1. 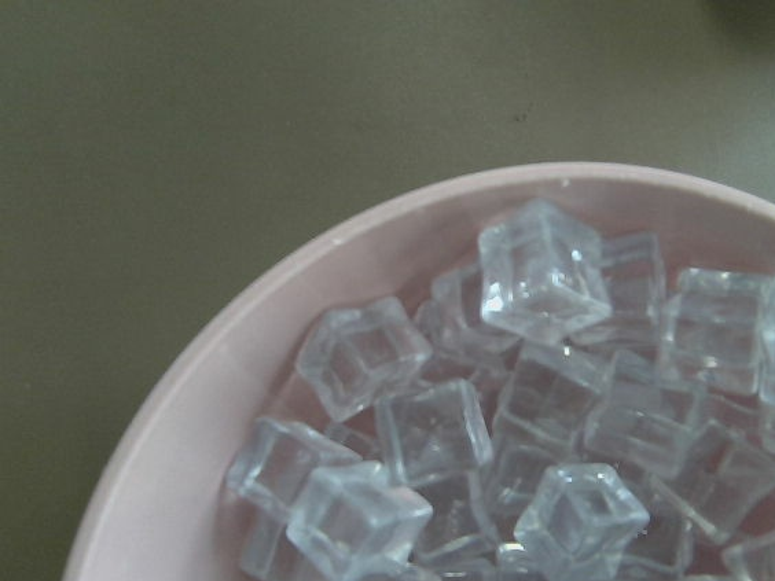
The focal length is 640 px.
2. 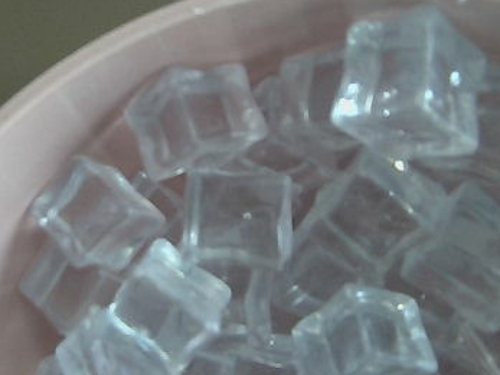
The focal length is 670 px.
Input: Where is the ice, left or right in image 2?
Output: left
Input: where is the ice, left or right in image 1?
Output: right
